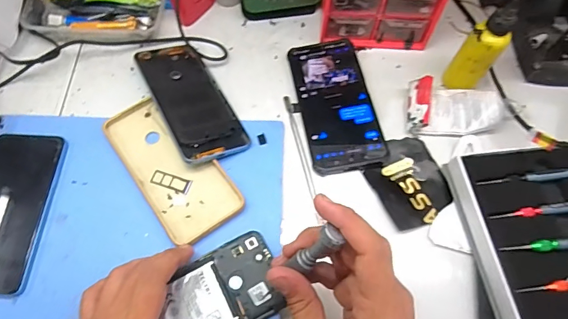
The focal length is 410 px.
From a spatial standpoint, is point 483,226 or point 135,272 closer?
point 135,272

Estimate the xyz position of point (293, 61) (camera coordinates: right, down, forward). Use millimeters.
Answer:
(11, -115, 486)

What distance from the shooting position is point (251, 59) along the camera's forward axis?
0.49 m

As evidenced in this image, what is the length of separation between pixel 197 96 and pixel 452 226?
291mm

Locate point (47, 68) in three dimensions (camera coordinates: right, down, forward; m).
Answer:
(-0.283, -0.110, 0.474)

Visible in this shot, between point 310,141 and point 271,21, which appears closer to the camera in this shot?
point 310,141

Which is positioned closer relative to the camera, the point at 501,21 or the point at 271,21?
the point at 501,21

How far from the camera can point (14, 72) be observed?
0.47 meters

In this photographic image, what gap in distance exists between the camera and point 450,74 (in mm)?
467

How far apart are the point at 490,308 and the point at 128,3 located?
0.51 metres

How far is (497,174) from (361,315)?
0.22 m

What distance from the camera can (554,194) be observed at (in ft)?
1.31

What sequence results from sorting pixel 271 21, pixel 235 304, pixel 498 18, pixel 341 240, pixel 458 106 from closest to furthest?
pixel 341 240 < pixel 235 304 < pixel 498 18 < pixel 458 106 < pixel 271 21

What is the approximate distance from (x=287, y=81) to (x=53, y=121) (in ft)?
0.88

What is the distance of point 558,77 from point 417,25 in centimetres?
15.8

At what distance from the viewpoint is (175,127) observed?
16.30 inches

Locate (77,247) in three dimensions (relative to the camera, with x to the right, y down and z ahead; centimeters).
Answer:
(-19.5, 8.3, 37.4)

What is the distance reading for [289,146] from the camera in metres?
0.43

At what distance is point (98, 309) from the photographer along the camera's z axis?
30.0 centimetres

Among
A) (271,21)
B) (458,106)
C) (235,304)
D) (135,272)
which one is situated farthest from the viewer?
(271,21)

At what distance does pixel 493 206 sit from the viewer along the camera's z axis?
15.13 inches

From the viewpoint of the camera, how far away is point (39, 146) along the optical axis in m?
0.40

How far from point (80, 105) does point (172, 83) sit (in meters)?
0.11
